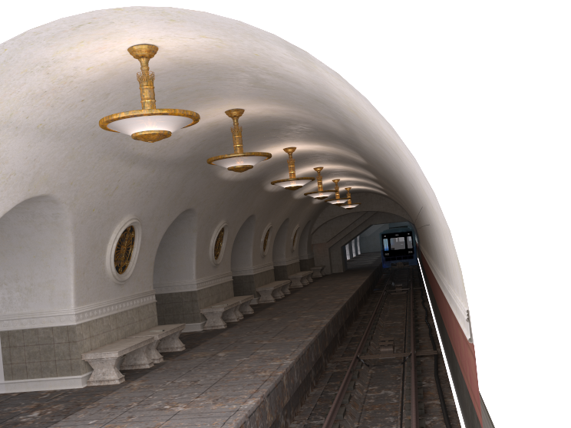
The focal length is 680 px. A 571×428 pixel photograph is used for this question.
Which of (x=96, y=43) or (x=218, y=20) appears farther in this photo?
(x=96, y=43)

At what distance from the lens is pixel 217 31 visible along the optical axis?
6232mm

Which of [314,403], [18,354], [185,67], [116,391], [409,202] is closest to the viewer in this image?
[185,67]

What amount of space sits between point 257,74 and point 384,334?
13.8m

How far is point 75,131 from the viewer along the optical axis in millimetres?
8537

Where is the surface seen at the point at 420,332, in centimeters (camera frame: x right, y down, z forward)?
(383, 337, 1916)

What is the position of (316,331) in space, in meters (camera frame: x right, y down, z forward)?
(0.64, 2.44, 14.02)

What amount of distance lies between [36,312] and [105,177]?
2.39 metres

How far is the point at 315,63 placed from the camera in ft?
19.1

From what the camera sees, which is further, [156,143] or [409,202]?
[409,202]

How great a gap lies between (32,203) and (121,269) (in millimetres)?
2903

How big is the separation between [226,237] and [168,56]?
11356 millimetres

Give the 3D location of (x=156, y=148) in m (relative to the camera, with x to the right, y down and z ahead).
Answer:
(-2.06, -1.04, 10.94)

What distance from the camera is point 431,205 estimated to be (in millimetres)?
6705

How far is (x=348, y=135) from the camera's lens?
1093 cm

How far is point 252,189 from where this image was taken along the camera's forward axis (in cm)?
1856

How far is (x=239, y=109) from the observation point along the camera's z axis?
10458mm

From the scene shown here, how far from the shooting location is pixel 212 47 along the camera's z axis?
6981 mm

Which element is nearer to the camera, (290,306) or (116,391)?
(116,391)

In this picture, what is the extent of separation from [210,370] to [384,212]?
24.7 m

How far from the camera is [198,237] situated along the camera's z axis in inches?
642

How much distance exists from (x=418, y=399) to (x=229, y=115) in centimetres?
577

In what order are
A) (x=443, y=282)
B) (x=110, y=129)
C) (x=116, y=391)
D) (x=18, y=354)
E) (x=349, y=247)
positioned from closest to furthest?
1. (x=110, y=129)
2. (x=443, y=282)
3. (x=116, y=391)
4. (x=18, y=354)
5. (x=349, y=247)
